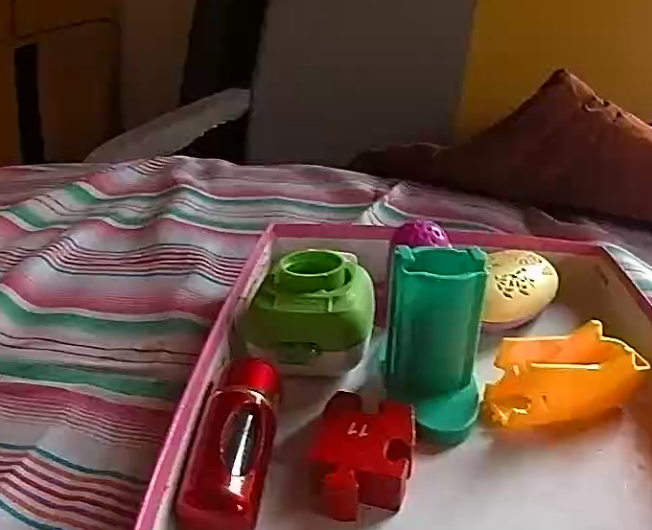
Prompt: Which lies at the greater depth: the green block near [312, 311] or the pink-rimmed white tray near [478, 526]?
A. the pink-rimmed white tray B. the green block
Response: B. the green block

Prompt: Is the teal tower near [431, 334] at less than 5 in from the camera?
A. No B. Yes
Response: A. No

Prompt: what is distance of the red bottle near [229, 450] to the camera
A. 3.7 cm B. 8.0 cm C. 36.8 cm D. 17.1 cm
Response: D. 17.1 cm

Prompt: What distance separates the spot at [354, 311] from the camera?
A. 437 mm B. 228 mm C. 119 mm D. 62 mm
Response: B. 228 mm

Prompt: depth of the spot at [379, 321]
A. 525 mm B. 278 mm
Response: B. 278 mm

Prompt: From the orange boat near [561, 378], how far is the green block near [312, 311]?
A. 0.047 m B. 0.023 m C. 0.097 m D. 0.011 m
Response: C. 0.097 m

